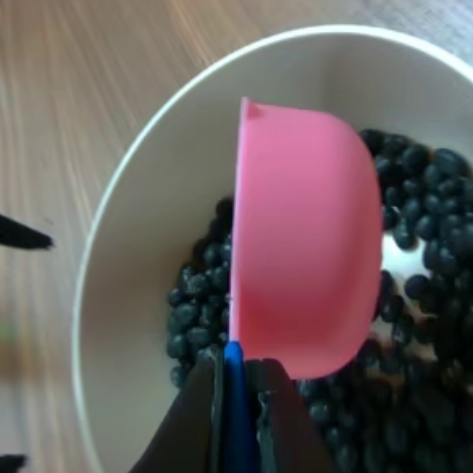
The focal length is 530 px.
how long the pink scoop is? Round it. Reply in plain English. Measured along its longest side, the pink scoop is about 6 centimeters.
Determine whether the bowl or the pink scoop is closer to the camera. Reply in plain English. Depth-wise, of the bowl and the pink scoop, the nearer is the pink scoop.
